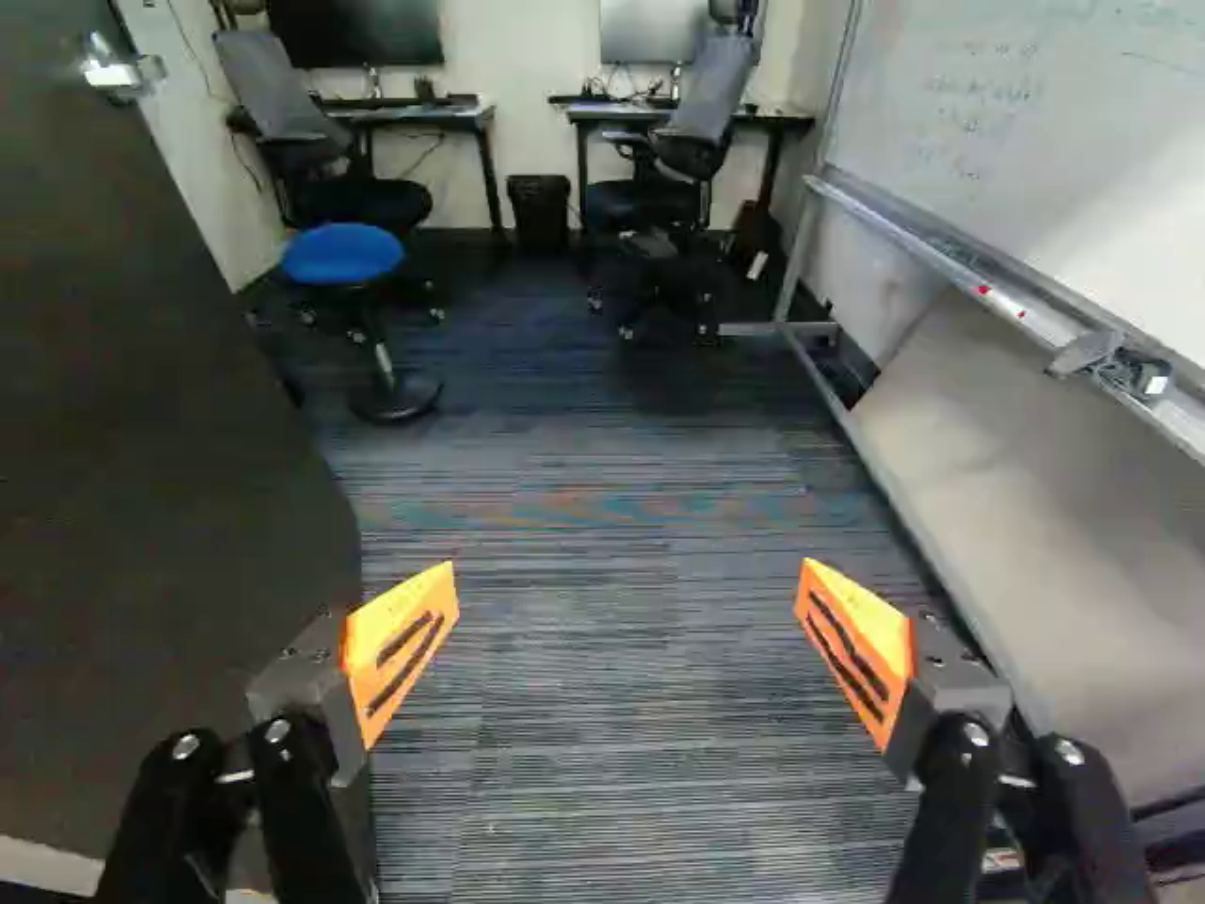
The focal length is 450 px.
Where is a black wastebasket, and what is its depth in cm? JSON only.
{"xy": [537, 196], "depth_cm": 261.5}
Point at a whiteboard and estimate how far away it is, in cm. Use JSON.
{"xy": [1040, 123], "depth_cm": 77.2}
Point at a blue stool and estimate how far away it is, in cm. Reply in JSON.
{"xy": [341, 262], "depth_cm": 121.6}
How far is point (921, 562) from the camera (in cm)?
120.0
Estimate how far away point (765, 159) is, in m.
2.709
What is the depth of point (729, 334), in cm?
203.6
